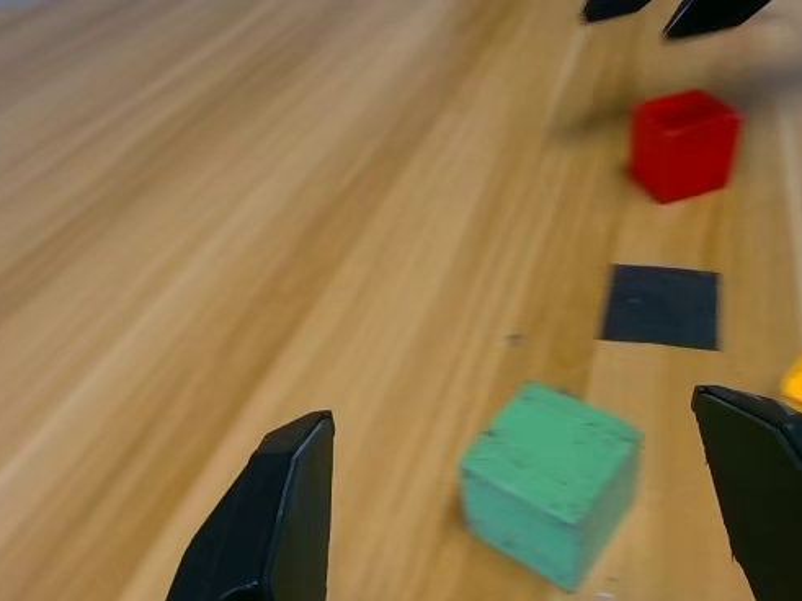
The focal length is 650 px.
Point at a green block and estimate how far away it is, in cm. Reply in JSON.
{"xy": [549, 482], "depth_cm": 18.0}
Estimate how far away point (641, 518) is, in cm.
21.2
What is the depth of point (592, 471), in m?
0.181
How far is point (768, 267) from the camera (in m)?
0.293
